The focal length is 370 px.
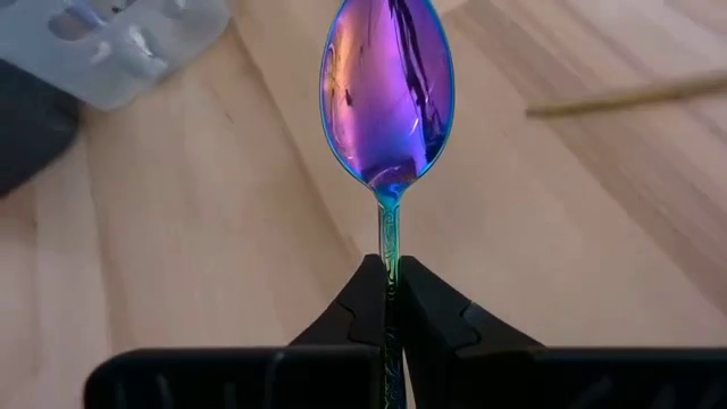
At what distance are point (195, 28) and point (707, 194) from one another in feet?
0.968

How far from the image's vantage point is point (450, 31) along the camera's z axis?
215 millimetres

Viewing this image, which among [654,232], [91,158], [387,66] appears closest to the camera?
[387,66]

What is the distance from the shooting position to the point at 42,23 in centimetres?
19.9

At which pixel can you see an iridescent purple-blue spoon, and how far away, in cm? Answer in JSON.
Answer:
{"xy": [386, 92], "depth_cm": 11.1}

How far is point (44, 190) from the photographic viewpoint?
26.2 cm

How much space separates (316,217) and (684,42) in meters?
0.199

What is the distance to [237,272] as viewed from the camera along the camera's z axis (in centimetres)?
19.4

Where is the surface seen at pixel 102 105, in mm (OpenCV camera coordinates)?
(-180, -70, 254)

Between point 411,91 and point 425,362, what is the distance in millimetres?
76

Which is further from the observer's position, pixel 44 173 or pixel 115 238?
pixel 44 173

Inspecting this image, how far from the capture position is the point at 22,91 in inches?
9.29

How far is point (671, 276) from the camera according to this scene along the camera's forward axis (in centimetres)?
14.1

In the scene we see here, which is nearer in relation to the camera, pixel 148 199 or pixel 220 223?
pixel 220 223

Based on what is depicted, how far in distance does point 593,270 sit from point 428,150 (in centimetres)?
9.3

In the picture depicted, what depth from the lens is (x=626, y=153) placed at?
163mm

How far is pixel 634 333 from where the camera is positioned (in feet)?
0.452

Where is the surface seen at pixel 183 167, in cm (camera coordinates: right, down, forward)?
(-11.3, -2.4, 23.3)
